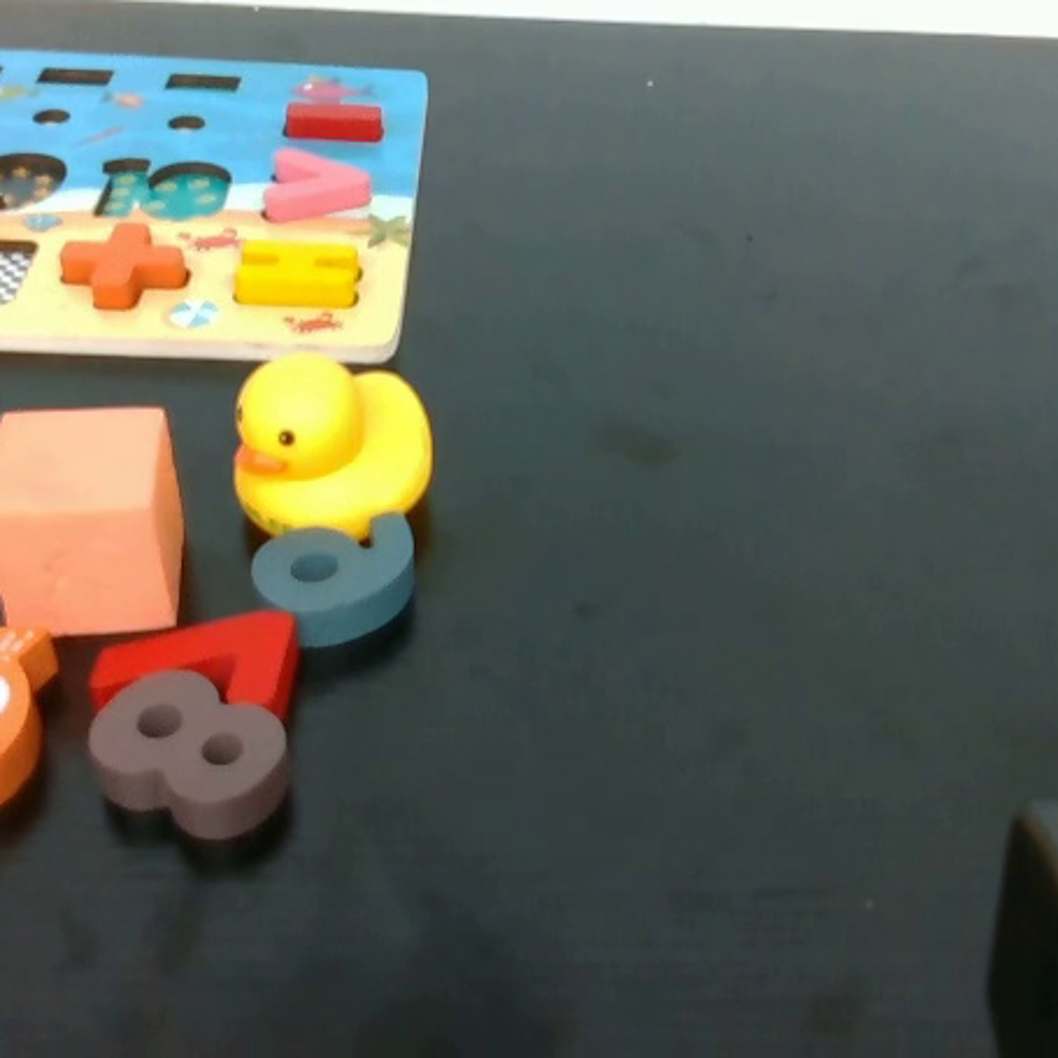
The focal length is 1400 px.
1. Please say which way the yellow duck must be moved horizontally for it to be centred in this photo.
right
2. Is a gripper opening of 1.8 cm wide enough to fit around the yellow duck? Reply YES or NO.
NO.
